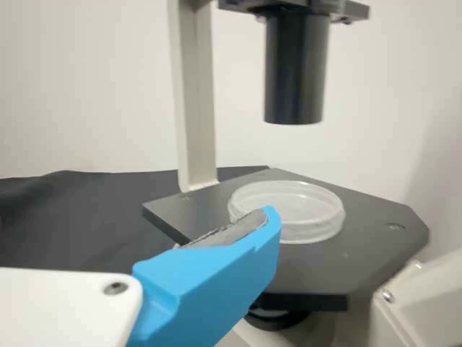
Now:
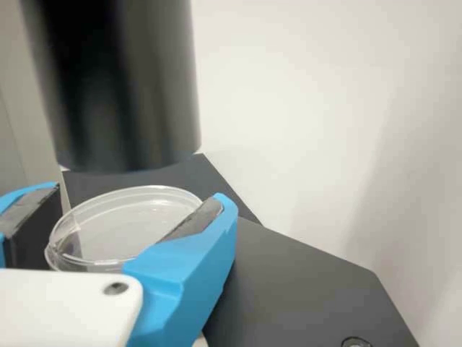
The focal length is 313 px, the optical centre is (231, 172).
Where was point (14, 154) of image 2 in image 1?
[193, 133]
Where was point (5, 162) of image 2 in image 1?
[189, 137]
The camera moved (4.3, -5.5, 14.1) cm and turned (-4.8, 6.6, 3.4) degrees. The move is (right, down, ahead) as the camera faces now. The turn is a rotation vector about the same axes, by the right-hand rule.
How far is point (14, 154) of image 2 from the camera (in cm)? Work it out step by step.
Same point in image 1: (193, 133)
Lens distortion: small
Corrected for the turn = (193, 133) rotated by (4.8, -6.6, -3.4) degrees = (152, 108)
Parallax in x = 152 - 14 = 138 px
Pixels from centre = 152 - 231 = -79 px
Depth = (focal length × move right - pixels from centre × move ahead) / parallax = (313 × 4.3 - (-79) × 14.1) / 138 = (1345.9 - (-1113.9)) / 138 = 2459.8 / 138 = 17.8 cm
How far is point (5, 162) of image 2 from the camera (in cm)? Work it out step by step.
Same point in image 1: (189, 137)
Lens distortion: small
Corrected for the turn = (189, 137) rotated by (4.8, -6.6, -3.4) degrees = (148, 113)
Parallax in x = 148 - 5 = 143 px
Pixels from centre = 148 - 231 = -83 px
Depth = (focal length × move right - pixels from centre × move ahead) / parallax = (313 × 4.3 - (-83) × 14.1) / 143 = (1345.9 - (-1170.3)) / 143 = 2516.2 / 143 = 17.6 cm
